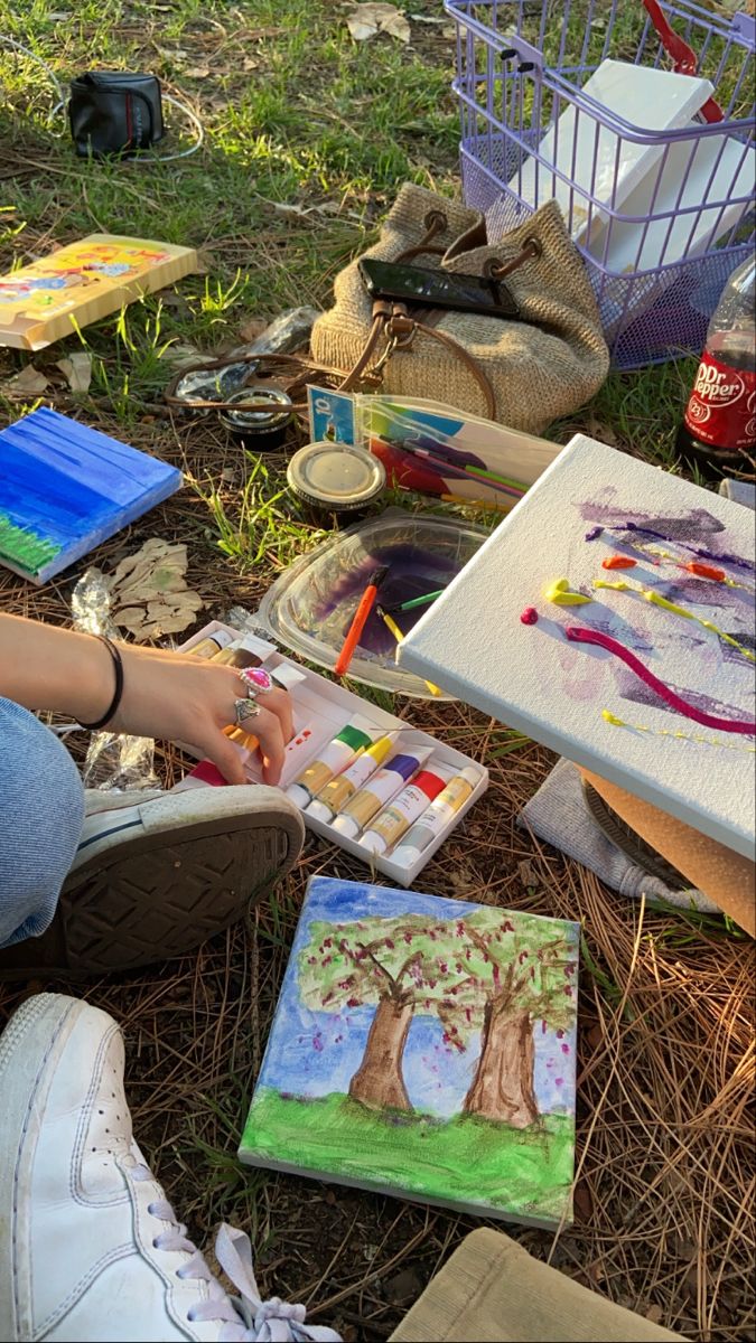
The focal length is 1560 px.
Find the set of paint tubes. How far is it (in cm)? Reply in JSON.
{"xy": [381, 791], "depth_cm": 128.8}
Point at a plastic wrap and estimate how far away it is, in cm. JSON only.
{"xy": [109, 748], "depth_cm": 132.8}
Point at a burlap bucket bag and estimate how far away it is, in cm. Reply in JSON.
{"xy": [473, 343], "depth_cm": 159.4}
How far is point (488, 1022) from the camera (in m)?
1.160
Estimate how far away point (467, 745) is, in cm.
135.6
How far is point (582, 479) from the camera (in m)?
1.222
